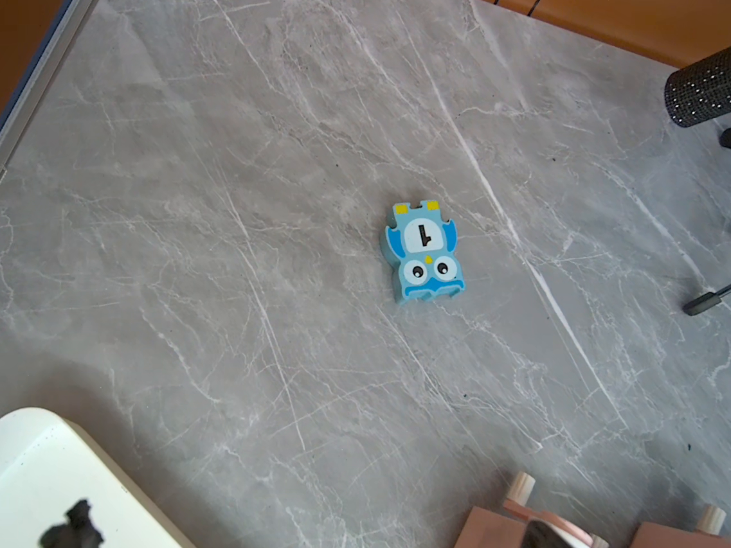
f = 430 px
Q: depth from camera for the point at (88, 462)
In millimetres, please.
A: 251 millimetres
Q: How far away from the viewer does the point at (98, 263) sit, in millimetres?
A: 292 millimetres
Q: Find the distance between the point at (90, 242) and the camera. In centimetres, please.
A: 29.5 centimetres
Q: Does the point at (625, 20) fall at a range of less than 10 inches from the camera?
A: no
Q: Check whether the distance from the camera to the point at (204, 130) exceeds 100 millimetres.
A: yes
